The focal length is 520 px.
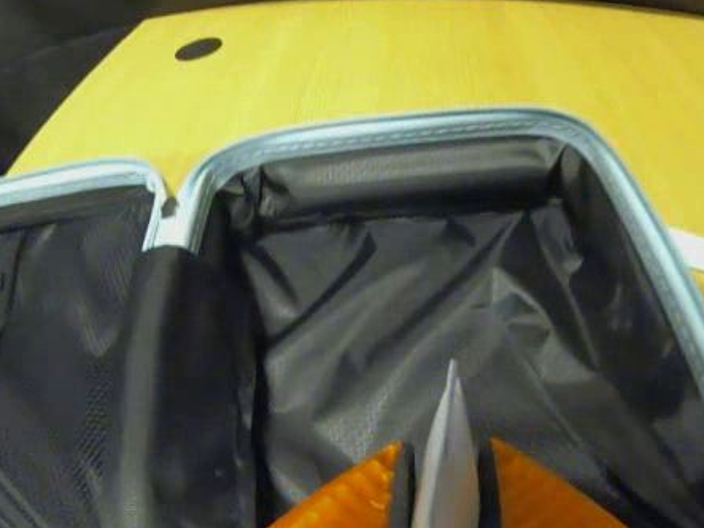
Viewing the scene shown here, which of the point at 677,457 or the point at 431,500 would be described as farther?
the point at 677,457

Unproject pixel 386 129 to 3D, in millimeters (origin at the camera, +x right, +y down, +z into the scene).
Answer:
(17, -81, 263)

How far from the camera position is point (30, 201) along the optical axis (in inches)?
10.98

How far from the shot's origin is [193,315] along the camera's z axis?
217mm

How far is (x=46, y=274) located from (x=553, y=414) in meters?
0.292

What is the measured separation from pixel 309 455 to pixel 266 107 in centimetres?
32.4

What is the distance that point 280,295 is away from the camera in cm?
28.1

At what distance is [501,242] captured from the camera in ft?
0.930

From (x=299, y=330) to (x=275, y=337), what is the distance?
0.014 meters

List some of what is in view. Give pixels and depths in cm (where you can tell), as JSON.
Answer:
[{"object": "thin tube", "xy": [445, 468]}, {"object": "open suitcase", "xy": [423, 142], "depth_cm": 26.5}]

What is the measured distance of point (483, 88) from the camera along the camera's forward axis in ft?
1.347

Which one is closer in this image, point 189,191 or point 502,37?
point 189,191

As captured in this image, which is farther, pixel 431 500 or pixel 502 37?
pixel 502 37

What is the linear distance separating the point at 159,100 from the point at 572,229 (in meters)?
0.397

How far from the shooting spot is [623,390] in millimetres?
207

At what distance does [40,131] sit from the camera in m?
0.448

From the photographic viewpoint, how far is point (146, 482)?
6.18 inches

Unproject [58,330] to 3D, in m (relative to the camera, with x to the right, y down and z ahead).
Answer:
(-0.161, 0.041, 0.241)
